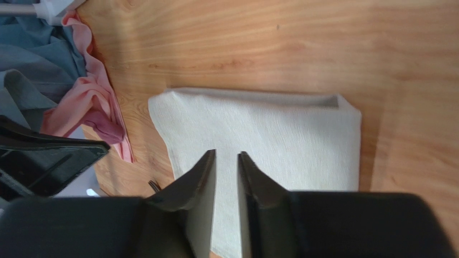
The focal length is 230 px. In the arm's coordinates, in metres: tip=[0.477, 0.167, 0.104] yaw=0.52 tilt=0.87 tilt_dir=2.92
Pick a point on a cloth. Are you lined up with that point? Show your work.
Cloth: at (295, 131)
Where the gripper would land if lowered vertically: (282, 126)
Gap right in the picture ≈ 0.012 m
Gap up in the picture ≈ -0.002 m
Picture right, in the arm's axes = (cos(yaw), sin(yaw)) = (cos(0.52), sin(0.52)) = (0.868, 0.497)
Picture up, in the arm's axes = (-sin(yaw), cos(yaw)) = (-0.497, 0.868)
Move = gap right × picture right + gap up × picture up = 0.012 × (0.868, 0.497) + (-0.002) × (-0.497, 0.868) = (0.011, 0.004) m
New position = tip + move = (0.477, 0.167) + (0.011, 0.004) = (0.488, 0.171) m
Distance to move = √(0.011² + 0.004²) = 0.012 m
Lined up (within 0.02 m)? 0.012 < 0.02, so yes
